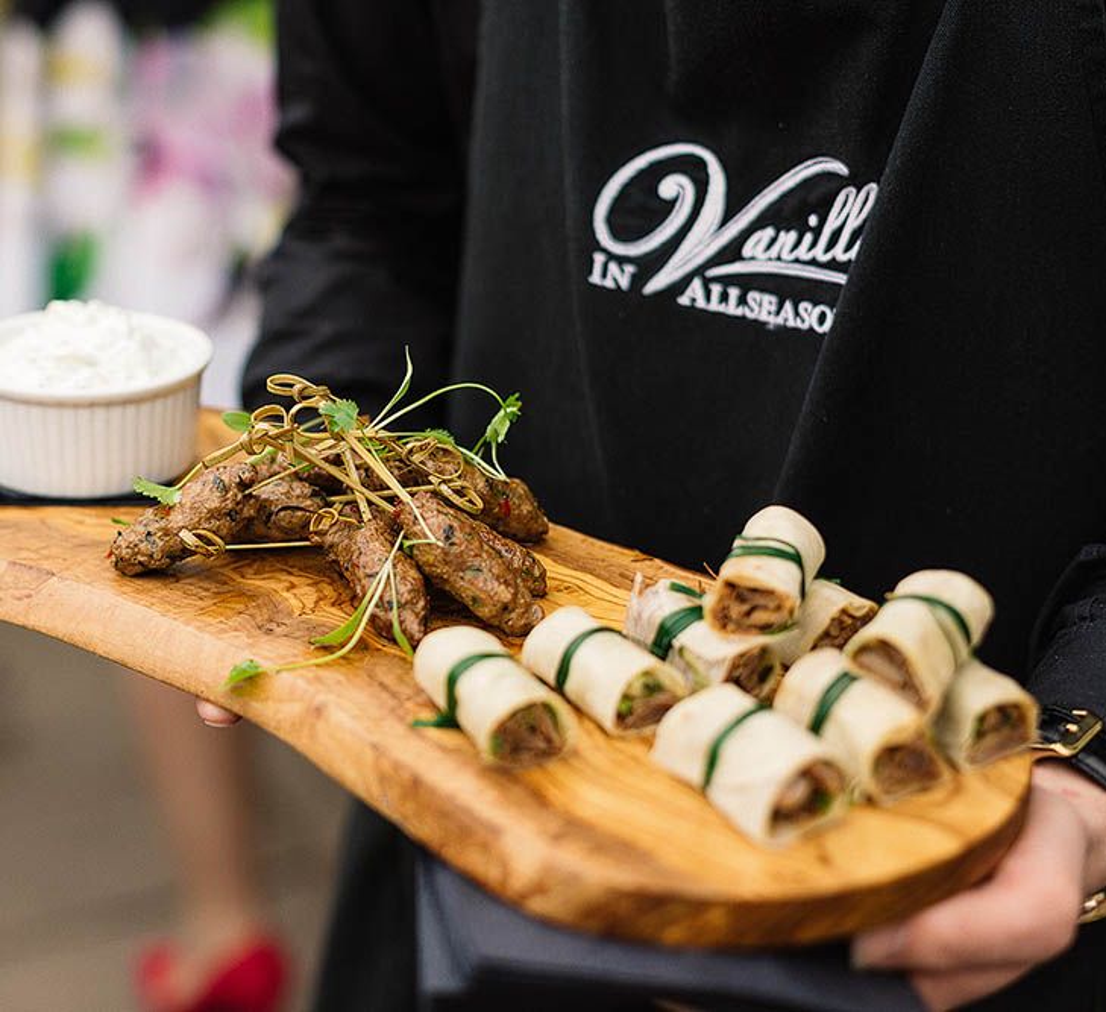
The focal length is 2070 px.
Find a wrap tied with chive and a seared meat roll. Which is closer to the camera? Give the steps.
Wrap tied with chive: pixel (751, 763), depth ≈ 54.2 cm
Seared meat roll: pixel (468, 565), depth ≈ 63.4 cm
Comparison: 54.2 < 63.4
Closer to the camera: wrap tied with chive
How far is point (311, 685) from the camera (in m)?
0.596
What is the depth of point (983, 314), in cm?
65.5
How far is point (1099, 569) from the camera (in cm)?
66.3
